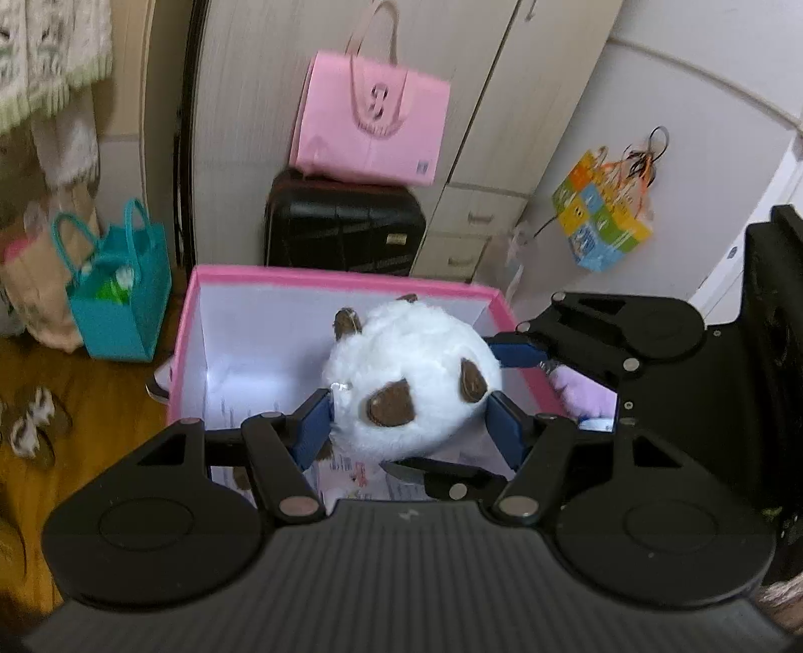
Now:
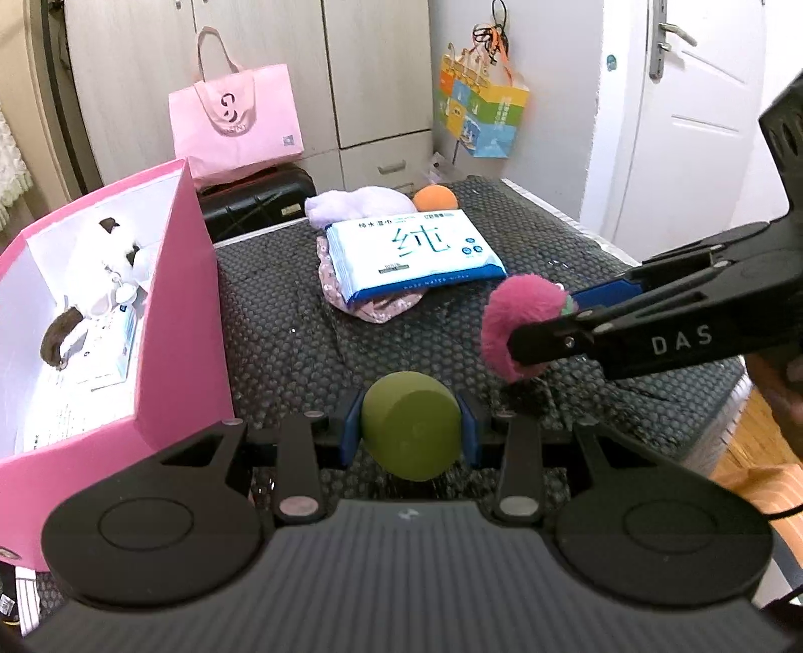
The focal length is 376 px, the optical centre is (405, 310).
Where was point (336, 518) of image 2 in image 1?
on the gripper
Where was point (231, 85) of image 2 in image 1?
[389, 78]
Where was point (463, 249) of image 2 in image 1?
hidden
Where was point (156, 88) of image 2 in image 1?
[300, 32]
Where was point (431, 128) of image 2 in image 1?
[530, 196]
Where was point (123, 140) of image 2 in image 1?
[240, 73]
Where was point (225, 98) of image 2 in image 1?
[376, 89]
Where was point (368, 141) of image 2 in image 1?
[474, 186]
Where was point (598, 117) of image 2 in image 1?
[699, 291]
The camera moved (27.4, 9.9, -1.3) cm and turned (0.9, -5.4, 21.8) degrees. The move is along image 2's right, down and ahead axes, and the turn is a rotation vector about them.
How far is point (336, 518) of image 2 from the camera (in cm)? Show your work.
In image 1: it moves with the camera, so can't triangulate
Estimated depth: about 5.7 cm
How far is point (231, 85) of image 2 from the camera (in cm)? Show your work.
In image 1: (389, 78)
Lens distortion: too large to triangulate
Estimated depth: about 71.9 cm
